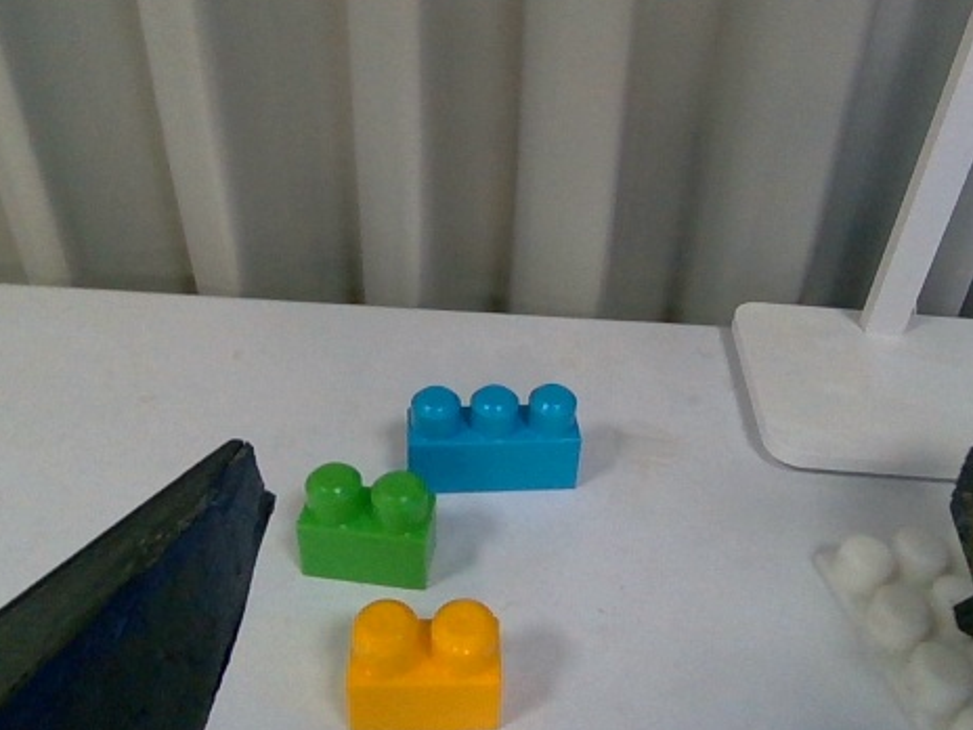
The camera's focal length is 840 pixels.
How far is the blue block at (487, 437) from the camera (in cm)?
46.7
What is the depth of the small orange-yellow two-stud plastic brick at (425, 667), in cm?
33.9
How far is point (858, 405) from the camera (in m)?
0.551
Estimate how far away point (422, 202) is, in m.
0.648
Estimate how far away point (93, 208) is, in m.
0.692
